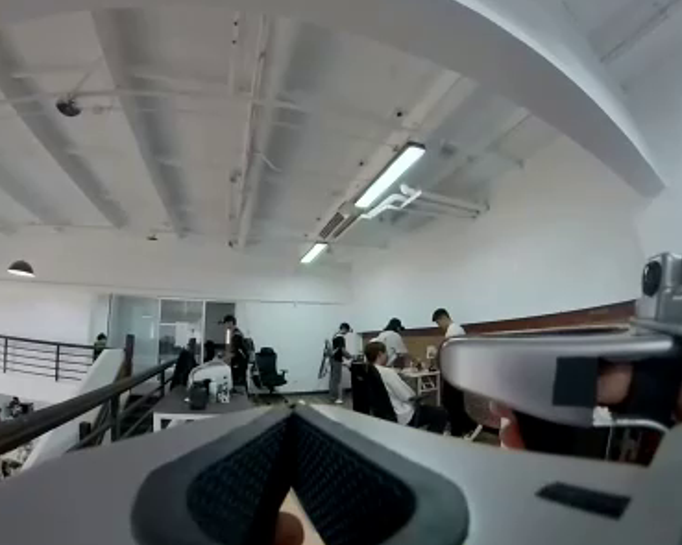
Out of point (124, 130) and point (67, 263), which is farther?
point (67, 263)

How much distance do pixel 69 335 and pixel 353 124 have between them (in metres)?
6.784

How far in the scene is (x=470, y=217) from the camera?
3820mm

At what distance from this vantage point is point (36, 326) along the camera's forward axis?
380.7 centimetres

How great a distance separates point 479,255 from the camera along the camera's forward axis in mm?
3738

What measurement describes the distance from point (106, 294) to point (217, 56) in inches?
216.66

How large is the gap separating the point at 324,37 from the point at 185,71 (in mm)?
1256

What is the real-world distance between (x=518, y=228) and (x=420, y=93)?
6.396 ft

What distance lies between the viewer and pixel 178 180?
3.588m

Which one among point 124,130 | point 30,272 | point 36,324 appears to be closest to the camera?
point 124,130

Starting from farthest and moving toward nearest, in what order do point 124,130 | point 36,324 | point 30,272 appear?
point 36,324 > point 30,272 > point 124,130

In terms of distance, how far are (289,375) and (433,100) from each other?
5.604 metres

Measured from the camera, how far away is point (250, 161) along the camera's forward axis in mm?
3185

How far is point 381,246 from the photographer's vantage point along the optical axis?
5819 millimetres

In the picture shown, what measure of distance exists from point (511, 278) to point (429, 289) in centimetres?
144.2

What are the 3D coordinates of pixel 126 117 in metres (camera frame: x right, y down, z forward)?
(-2.055, -1.574, 2.042)

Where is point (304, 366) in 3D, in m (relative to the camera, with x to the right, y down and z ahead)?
(-0.784, 2.107, 6.002)

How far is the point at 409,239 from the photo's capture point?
200.21 inches

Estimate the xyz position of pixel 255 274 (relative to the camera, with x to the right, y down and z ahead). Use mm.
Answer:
(-1874, 41, 5981)

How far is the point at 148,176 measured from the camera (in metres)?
3.094

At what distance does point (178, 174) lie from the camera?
11.367ft

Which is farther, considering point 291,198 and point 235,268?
point 235,268

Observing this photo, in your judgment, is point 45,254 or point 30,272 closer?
point 30,272
